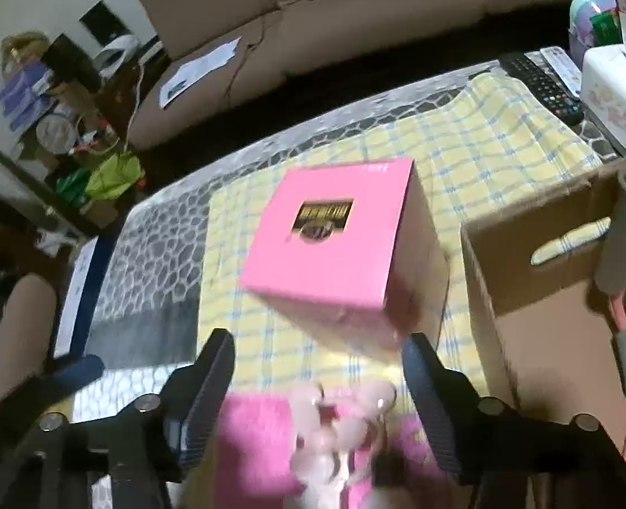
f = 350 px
Give me the range from the camera to the spot at [84, 139].
a. 198.6 centimetres
b. 124.9 centimetres
b
Compute the depth of the spot at [279, 493] in camera coordinates.
a. 26.8 centimetres
b. 17.9 centimetres
c. 12.0 centimetres
d. 8.1 centimetres
a
depth from camera for the spot at [309, 436]
a. 25.7 centimetres
b. 4.3 centimetres
c. 7.8 centimetres
d. 14.2 centimetres
a
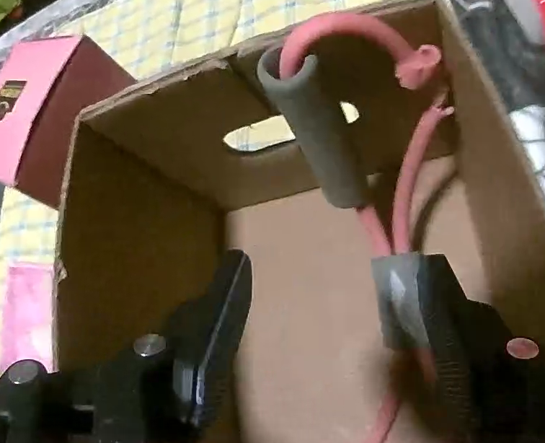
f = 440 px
Give me the range from the camera to the spot at [99, 376].
a. 5.4 centimetres
b. 7.8 centimetres
b
Compute the depth of the spot at [277, 355] in camera coordinates.
a. 42.8 centimetres
b. 28.8 centimetres
b
depth from camera for the spot at [348, 267]
a. 28.5 centimetres
b. 40.8 centimetres
c. 20.0 centimetres
a
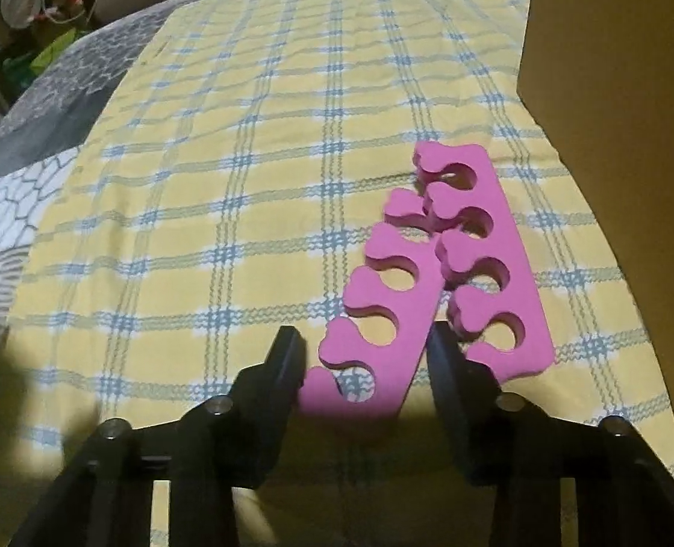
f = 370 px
Give me the range from the camera to the spot at [623, 244].
a. 55.8 centimetres
b. 33.3 centimetres
c. 19.8 centimetres
d. 11.8 centimetres
d
Compute the depth of the spot at [589, 64] in camera coordinates.
a. 10.9 centimetres
b. 6.0 centimetres
c. 3.3 centimetres
a
depth from camera for the spot at [226, 207]
a. 26.7 centimetres
b. 16.5 centimetres
b
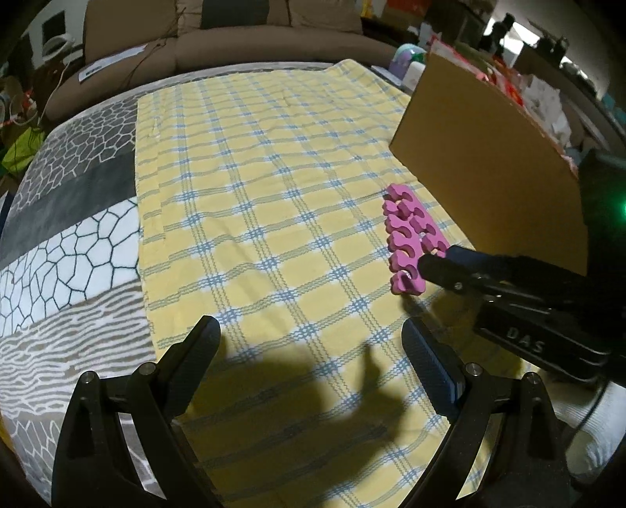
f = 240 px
Give me the range from the camera to the spot at [425, 312].
a. 18.0 centimetres
b. 9.8 centimetres
a
Compute the depth of the spot at [302, 95] in camera coordinates.
a. 17.0 centimetres
b. 33.9 centimetres
c. 8.6 centimetres
b
depth from camera for the spot at [205, 388]
a. 12.5 centimetres
b. 20.6 centimetres
a
